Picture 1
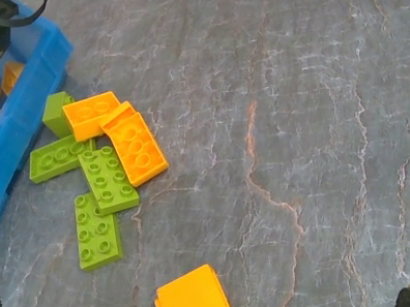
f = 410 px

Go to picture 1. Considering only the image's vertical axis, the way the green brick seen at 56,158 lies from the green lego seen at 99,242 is up.
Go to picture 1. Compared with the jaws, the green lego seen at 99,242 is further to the left in the image.
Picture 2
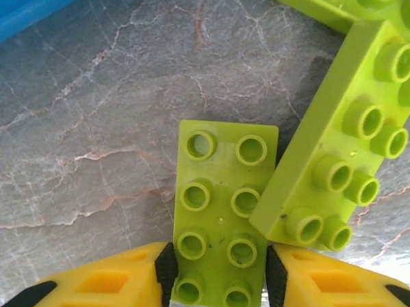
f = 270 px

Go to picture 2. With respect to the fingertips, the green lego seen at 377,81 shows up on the right side of the frame.
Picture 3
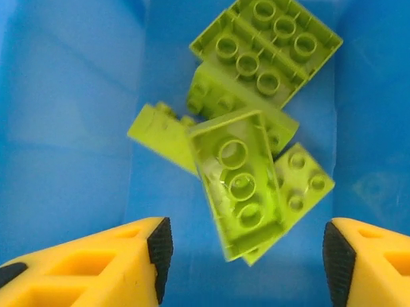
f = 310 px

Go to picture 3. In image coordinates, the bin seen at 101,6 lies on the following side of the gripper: left.
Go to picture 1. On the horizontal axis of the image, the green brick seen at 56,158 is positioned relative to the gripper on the left.
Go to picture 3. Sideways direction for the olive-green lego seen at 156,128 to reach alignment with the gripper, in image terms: right.
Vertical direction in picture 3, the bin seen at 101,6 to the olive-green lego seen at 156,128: down.
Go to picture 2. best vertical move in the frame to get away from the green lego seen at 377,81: down
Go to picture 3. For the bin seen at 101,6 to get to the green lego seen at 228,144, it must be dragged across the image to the right.
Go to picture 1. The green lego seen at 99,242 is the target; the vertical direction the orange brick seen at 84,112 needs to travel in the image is down.
